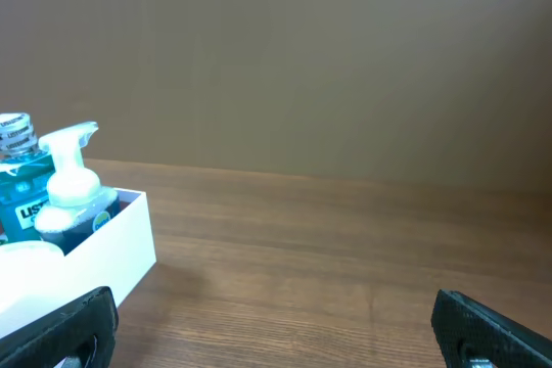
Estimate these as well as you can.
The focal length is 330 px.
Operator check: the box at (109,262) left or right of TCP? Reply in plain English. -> With the gripper as reference, the box at (109,262) sits to the left.
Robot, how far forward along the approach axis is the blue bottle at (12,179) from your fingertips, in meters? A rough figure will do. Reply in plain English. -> To be level with the blue bottle at (12,179), the gripper must still advance 0.19 meters.
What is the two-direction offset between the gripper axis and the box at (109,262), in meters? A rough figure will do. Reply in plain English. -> Aligning the claw with the box at (109,262) in the end effector's frame takes 0.16 meters to the left and 0.12 meters down.
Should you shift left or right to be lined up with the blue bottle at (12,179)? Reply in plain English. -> From the hand's current position, the blue bottle at (12,179) is to the left.
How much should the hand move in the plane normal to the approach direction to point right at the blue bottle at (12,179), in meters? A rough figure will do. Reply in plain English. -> The in-plane displacement from the gripper axis to the blue bottle at (12,179) amounts to 0.24 meters to the left and 0.05 meters down.
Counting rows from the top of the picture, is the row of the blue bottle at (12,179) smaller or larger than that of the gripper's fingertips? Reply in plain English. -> The row number is smaller for the blue bottle at (12,179).
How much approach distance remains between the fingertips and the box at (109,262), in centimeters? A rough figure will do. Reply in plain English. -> Along where the gripper points, the separation between its tips and the box at (109,262) is 17 centimeters.
